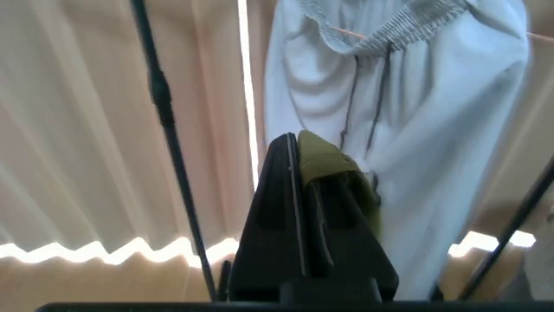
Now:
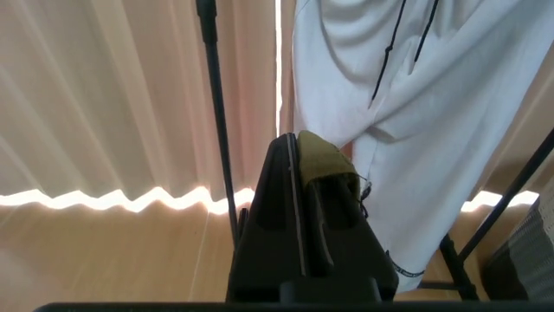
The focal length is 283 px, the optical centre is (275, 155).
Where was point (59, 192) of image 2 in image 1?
[35, 246]
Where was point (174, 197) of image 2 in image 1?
[154, 249]
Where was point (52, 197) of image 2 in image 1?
[27, 251]
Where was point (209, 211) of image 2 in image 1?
[190, 264]
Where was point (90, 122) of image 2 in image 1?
[64, 180]
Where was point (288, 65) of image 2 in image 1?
[262, 123]
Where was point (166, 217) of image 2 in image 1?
[147, 270]
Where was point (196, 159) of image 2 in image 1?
[175, 210]
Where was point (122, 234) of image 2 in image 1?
[98, 291]
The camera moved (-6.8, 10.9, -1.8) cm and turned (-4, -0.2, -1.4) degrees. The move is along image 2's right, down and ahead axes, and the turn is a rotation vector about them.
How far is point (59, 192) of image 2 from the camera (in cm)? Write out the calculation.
Match in image 1: (35, 246)
Lens distortion: small
With the camera's turn undone = (35, 246) rotated by (4, 0.2, 1.4) degrees = (39, 219)
Parallax in y = 219 - 192 = 27 px
Pixels from centre = 219 - 155 = 64 px
Depth = (focal length * move down - pixels from centre * move ahead) / parallax = (283 * 10.9 - 64 * (-1.8)) / 27 = (3084.7 - (-115.2)) / 27 = 3199.9 / 27 = 118.5 cm
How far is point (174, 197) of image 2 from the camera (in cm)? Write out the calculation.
Match in image 1: (154, 249)
Lens distortion: small
With the camera's turn undone = (154, 249) rotated by (4, 0.2, 1.4) degrees = (156, 225)
Parallax in y = 225 - 197 = 28 px
Pixels from centre = 225 - 155 = 70 px
Depth = (focal length * move down - pixels from centre * move ahead) / parallax = (283 * 10.9 - 70 * (-1.8)) / 28 = (3084.7 - (-126)) / 28 = 3210.7 / 28 = 114.7 cm
